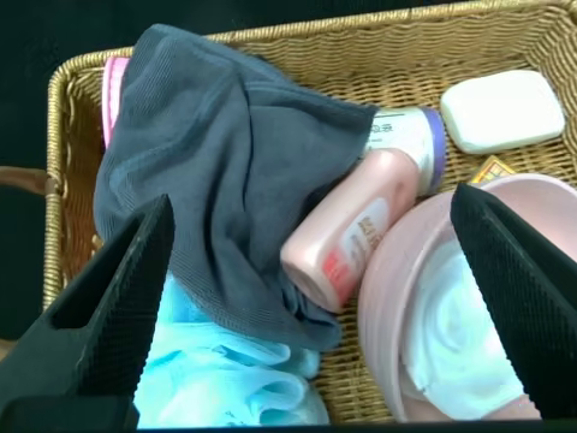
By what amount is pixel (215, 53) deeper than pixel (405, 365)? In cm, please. 4.5 centimetres, approximately.
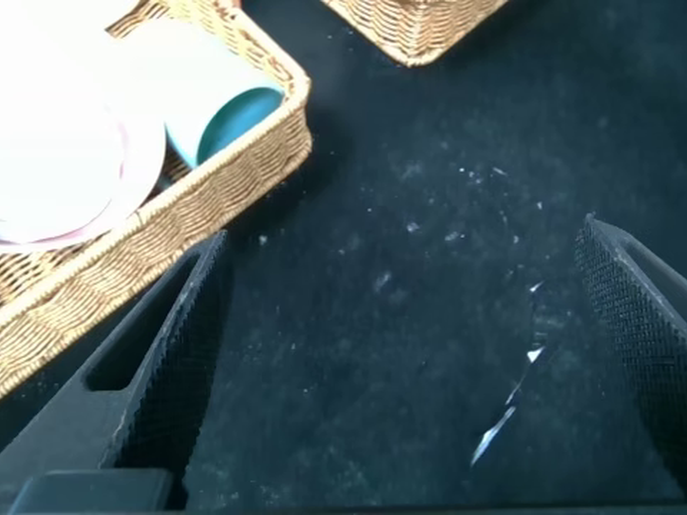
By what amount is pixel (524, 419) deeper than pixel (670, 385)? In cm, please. 20.8 centimetres, approximately.
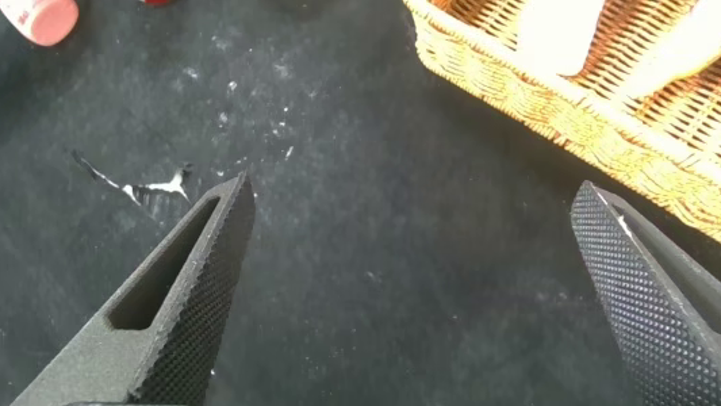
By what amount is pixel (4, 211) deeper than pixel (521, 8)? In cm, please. 9.1 centimetres, approximately.
